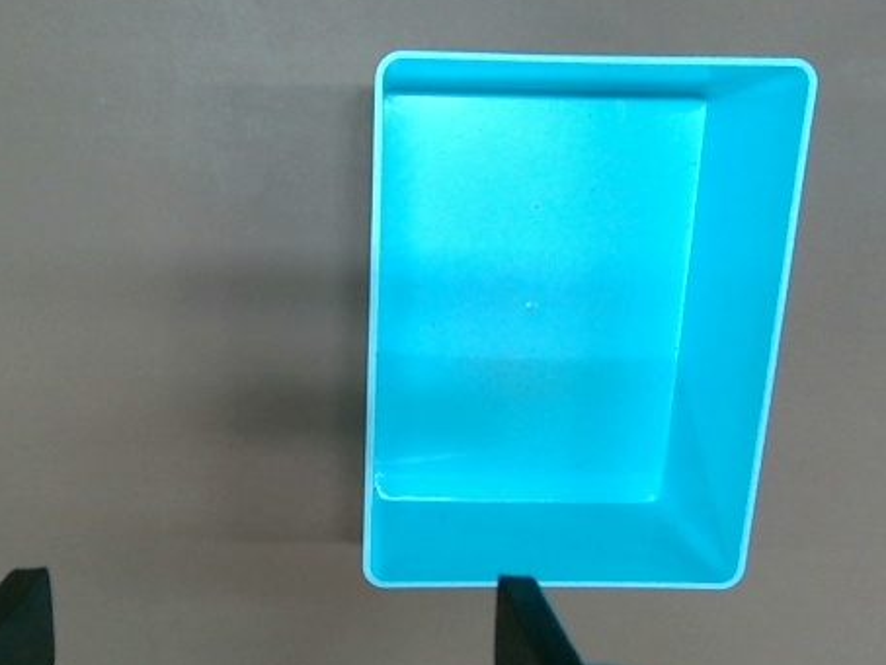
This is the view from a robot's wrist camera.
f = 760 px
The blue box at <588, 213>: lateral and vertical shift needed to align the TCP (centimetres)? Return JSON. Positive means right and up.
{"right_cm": 19.4, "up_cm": 9.1}

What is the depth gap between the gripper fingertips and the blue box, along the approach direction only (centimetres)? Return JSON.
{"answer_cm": 37.3}

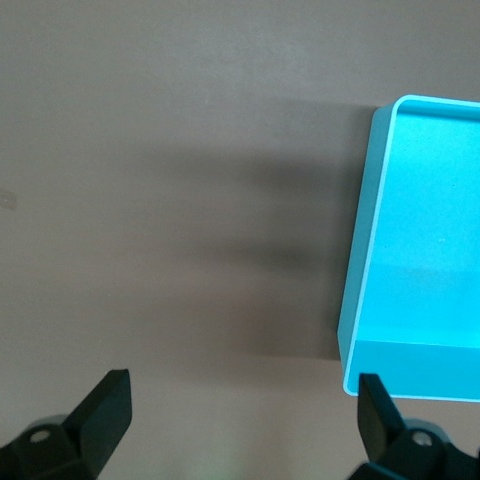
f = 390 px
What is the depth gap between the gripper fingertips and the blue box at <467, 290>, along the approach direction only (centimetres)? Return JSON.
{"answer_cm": 34.0}

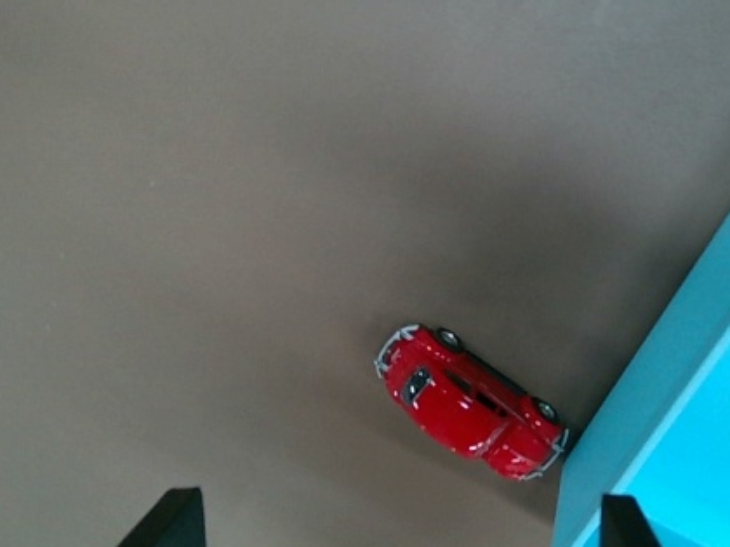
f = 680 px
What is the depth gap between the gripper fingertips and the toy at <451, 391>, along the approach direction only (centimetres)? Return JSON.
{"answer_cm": 19.3}

